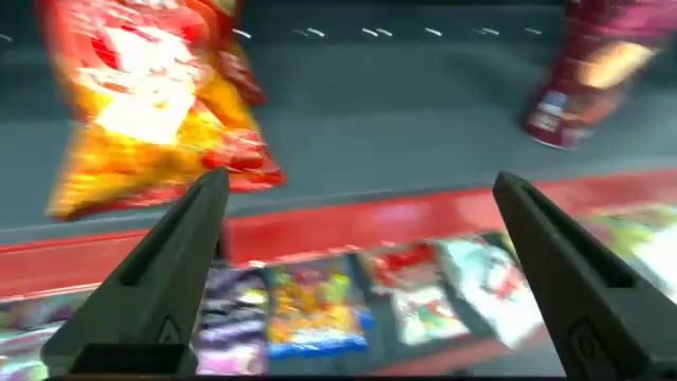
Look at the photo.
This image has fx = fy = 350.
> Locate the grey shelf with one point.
(401, 127)
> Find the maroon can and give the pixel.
(587, 74)
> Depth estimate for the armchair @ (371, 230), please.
No armchair in view, so I can't say.
